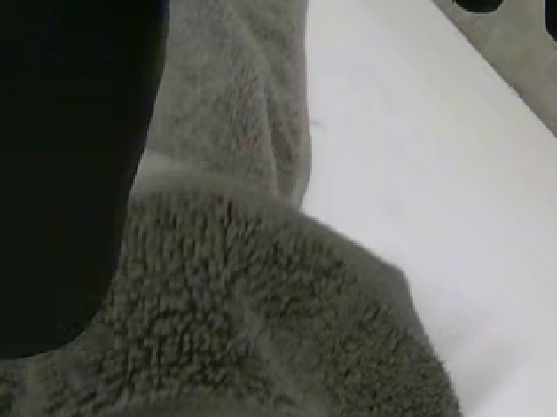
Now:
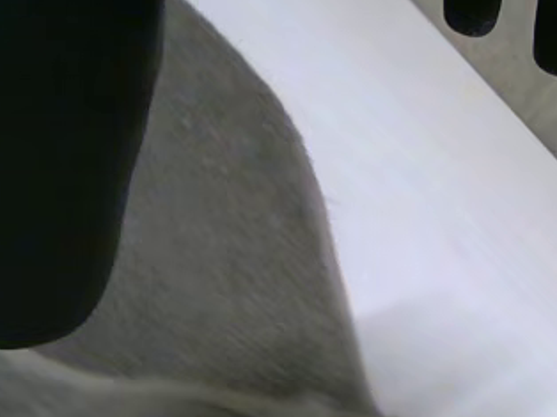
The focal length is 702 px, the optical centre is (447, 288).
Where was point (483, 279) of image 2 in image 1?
[416, 132]
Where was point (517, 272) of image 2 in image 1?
[447, 132]
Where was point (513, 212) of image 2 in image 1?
[441, 84]
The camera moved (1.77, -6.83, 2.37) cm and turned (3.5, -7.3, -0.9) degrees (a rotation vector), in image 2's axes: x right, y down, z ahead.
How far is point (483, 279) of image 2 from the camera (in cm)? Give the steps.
In image 1: (416, 132)
Lens distortion: small
Without the rotation = (416, 132) rotated by (-3.5, 7.3, 0.9) degrees = (508, 176)
Shift in y = 176 - 279 = -103 px
Pixels from centre = 176 - 288 = -112 px
Depth = (focal length * move down - pixels from centre * move ahead) / shift = (702 * (-6.83) - (-112) * 2.37) / (-103) = (-4794.66 - (-265.44)) / (-103) = -4529.22 / (-103) = 44.0 cm
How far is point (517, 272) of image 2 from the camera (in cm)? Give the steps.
In image 1: (447, 132)
Lens distortion: small
Without the rotation = (447, 132) rotated by (-3.5, 7.3, 0.9) degrees = (539, 176)
Shift in y = 176 - 272 = -96 px
Pixels from centre = 176 - 288 = -112 px
Depth = (focal length * move down - pixels from centre * move ahead) / shift = (702 * (-6.83) - (-112) * 2.37) / (-96) = (-4794.66 - (-265.44)) / (-96) = -4529.22 / (-96) = 47.2 cm
